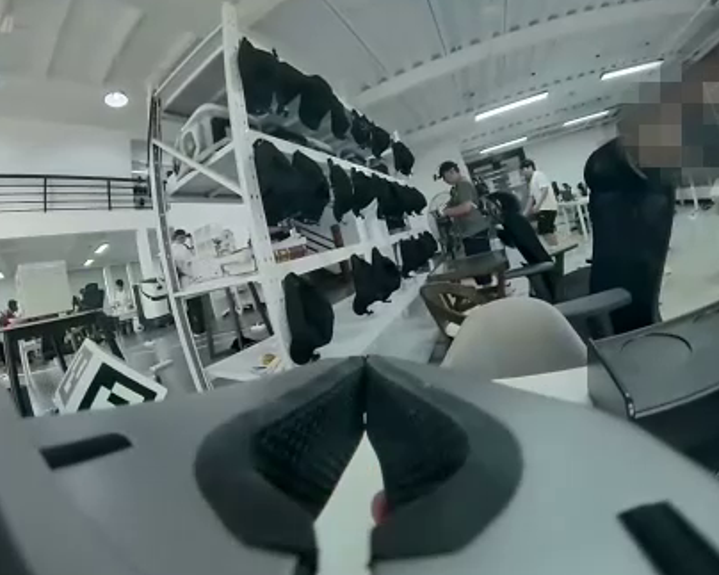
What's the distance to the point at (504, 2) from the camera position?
roughly 136.7 cm
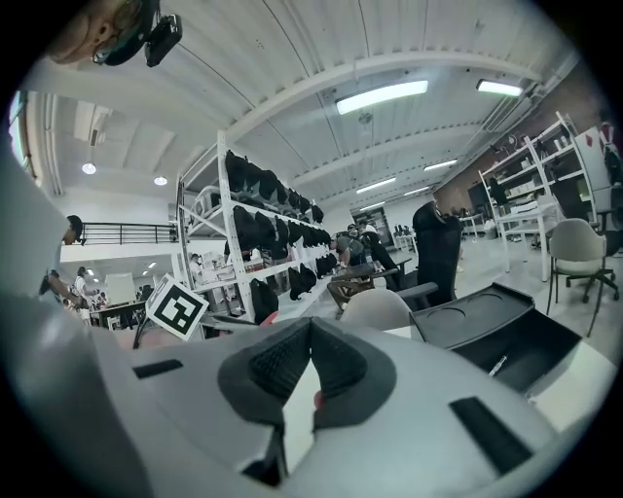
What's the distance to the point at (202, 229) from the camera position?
roughly 90.9 cm
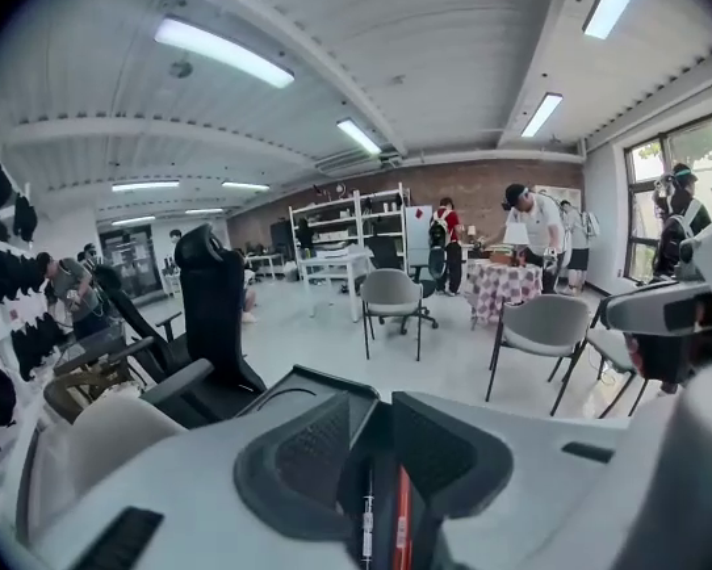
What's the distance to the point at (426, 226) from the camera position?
roughly 358.9 cm
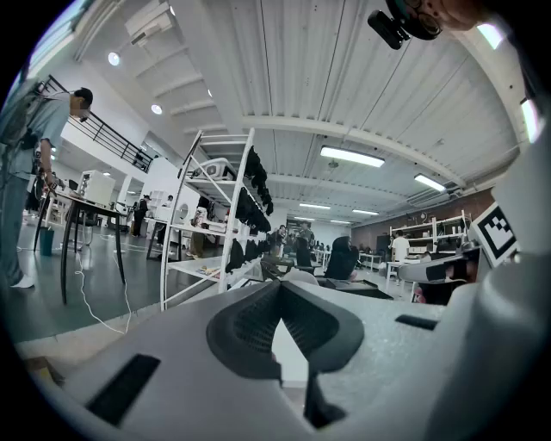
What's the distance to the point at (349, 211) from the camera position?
roughly 478.6 cm
